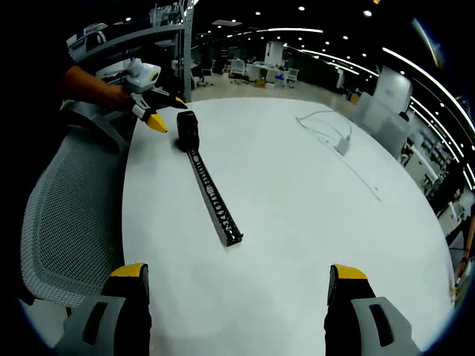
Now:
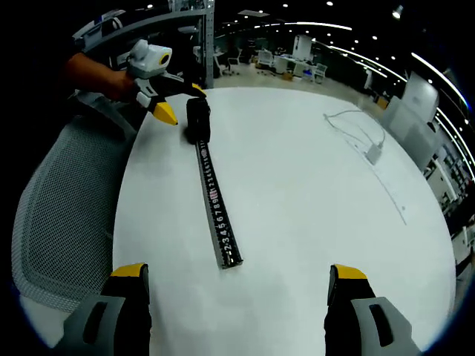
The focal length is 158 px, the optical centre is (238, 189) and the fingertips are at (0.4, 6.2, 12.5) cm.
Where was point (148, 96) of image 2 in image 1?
[143, 109]
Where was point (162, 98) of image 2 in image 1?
[154, 110]
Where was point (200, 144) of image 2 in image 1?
[192, 152]
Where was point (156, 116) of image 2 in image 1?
[150, 126]
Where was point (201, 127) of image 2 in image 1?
[192, 137]
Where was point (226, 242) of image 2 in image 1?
[227, 224]
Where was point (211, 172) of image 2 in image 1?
[205, 173]
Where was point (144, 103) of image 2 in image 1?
[139, 114]
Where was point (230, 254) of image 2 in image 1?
[231, 233]
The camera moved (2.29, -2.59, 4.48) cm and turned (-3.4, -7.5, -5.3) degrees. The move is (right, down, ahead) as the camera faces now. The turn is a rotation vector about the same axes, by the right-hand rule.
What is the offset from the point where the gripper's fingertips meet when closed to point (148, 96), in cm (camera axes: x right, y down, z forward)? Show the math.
In image 1: (143, 109)
Lens distortion: too large to triangulate
Estimated depth ≈ 19.1 cm
Right of the camera ≈ -14.5 cm
Down from the camera ≈ -15.0 cm
Offset = (right, down, depth) − fingertips = (-14.5, -15.0, 19.1) − (0.4, 6.2, 12.5) = (-14.9, -21.2, 6.6) cm
Between the fingers? no
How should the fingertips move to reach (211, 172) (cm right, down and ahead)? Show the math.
In image 1: (205, 173)
Lens distortion: small
With the camera's turn undone = (205, 173) rotated by (3.4, 7.5, 5.3) degrees = (228, 162)
Shift in x = 228 − 211 = 17 px
Pixels from centre = 228 − 238 = -10 px
Depth = (focal length × move right − pixels from centre × move ahead) / shift = (158 × 2.29 − (-10) × 4.48) / 17 = (361.82 − (-44.8)) / 17 = 406.62 / 17 = 23.9 cm
Right of the camera ≈ -4.2 cm
Down from the camera ≈ -2.7 cm
Offset = (right, down, depth) − fingertips = (-4.2, -2.7, 23.9) − (0.4, 6.2, 12.5) = (-4.6, -8.9, 11.4) cm
Between the fingers? no
